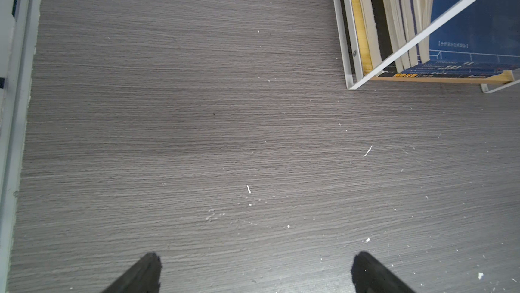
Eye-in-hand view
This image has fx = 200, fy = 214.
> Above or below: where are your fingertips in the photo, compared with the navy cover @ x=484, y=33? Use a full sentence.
In the photo, the fingertips are below the navy cover @ x=484, y=33.
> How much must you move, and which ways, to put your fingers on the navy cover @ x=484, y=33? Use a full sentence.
The fingertips will meet the navy cover @ x=484, y=33 after a gripper-frame move of 303 mm right, 97 mm up and 233 mm forward.
